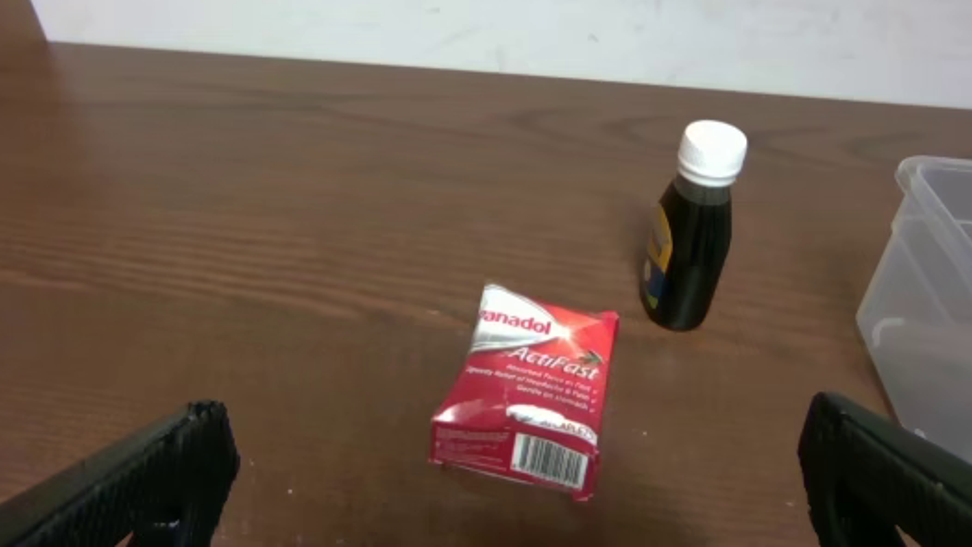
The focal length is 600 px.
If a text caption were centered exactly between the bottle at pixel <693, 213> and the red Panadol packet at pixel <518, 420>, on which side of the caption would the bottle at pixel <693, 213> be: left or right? right
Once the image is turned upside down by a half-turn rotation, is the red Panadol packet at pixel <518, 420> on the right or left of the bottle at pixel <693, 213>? right
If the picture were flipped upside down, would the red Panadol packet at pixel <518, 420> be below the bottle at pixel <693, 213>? no
